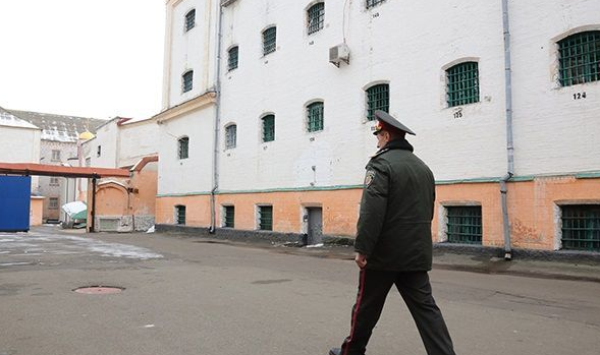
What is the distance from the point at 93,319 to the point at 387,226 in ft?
11.1

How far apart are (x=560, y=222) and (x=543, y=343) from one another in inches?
265

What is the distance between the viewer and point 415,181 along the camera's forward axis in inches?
136

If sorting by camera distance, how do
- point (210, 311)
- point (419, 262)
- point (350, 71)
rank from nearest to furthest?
point (419, 262), point (210, 311), point (350, 71)

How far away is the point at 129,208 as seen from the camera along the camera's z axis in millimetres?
26240

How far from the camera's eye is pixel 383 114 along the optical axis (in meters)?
3.70

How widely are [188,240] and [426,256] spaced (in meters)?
16.0

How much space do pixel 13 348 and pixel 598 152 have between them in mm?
10264

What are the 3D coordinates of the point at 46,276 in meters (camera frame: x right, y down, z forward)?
(-4.26, 1.66, 8.02)

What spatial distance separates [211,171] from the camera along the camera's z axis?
2092 centimetres

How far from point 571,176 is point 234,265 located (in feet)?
23.8

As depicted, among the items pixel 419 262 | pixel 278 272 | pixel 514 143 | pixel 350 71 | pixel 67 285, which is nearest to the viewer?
pixel 419 262

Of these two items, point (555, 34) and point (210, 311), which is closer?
point (210, 311)

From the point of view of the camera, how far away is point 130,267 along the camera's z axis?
370 inches

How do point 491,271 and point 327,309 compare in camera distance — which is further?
point 491,271

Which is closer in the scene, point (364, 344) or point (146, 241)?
point (364, 344)

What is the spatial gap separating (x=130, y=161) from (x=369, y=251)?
3225 cm

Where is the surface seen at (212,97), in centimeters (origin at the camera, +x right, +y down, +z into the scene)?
(-387, -356, 2096)

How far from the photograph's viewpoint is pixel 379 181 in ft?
11.1

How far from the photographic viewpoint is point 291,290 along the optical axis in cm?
689

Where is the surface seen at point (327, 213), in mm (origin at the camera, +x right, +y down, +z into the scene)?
(883, 1143, 15169)

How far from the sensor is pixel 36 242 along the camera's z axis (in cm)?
1665

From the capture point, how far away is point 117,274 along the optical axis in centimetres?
833
